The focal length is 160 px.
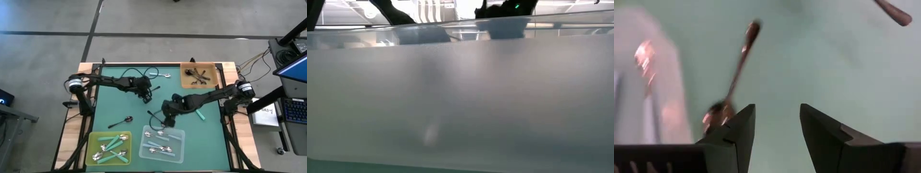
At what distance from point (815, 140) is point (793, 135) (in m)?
0.129

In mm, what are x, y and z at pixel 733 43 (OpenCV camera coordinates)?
(-46, -58, 216)

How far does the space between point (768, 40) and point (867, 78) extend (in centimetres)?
15.1

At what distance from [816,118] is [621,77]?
0.252 m

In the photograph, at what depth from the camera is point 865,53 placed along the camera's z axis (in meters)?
0.224

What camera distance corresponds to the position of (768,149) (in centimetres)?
20.4

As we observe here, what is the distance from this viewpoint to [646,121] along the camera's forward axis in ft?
0.655

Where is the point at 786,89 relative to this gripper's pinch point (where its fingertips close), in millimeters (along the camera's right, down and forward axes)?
(16, -14, 104)

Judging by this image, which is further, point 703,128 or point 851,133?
point 703,128

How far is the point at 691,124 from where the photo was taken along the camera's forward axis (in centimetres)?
20.2

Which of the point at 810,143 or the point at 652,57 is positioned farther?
the point at 652,57

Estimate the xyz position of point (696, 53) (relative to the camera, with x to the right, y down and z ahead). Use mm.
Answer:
(-96, -44, 213)

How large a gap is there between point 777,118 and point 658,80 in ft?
0.547

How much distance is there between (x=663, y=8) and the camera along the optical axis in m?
0.217

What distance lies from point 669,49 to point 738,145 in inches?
8.14

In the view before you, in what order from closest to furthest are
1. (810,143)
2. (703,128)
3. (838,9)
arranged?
1. (810,143)
2. (703,128)
3. (838,9)

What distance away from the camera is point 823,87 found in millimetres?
216

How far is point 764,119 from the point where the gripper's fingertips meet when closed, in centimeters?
10.3

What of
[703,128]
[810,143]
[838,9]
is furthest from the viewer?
[838,9]

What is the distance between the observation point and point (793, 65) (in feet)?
0.712

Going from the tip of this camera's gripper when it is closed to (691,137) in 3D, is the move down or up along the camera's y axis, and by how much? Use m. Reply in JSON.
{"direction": "down", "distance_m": 0.048}

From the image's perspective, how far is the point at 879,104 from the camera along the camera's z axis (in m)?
0.217

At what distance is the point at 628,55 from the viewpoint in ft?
0.683

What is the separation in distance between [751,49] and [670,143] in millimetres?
162

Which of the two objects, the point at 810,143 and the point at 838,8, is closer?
the point at 810,143

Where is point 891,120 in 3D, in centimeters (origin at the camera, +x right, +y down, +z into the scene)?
(17.4, 4.8, 21.6)

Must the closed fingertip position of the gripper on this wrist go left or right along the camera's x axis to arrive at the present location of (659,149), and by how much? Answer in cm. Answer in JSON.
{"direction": "left", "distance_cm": 3.5}
